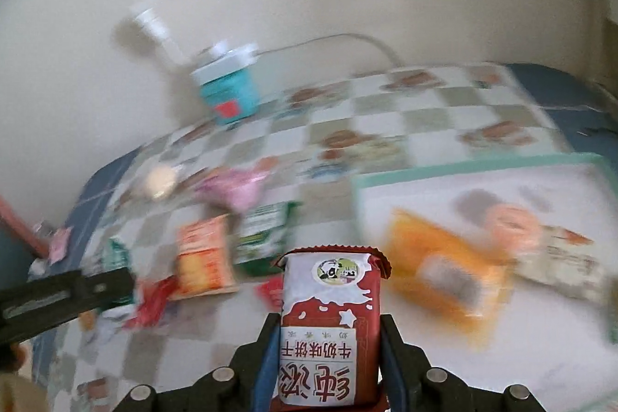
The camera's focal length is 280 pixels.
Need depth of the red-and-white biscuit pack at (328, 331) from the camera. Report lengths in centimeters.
10.6
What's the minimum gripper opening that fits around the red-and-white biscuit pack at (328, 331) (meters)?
0.039
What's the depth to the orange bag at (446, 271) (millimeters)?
170
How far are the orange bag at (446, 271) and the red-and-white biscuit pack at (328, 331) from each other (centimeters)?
10.1
